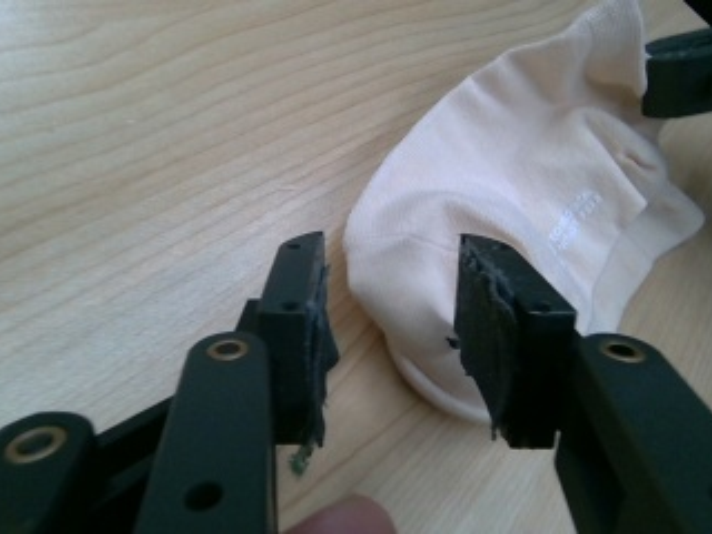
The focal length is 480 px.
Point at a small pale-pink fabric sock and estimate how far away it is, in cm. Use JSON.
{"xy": [526, 167], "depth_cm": 17.2}
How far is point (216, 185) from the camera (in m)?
0.131
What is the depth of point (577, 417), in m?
0.066
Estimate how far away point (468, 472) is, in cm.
12.1
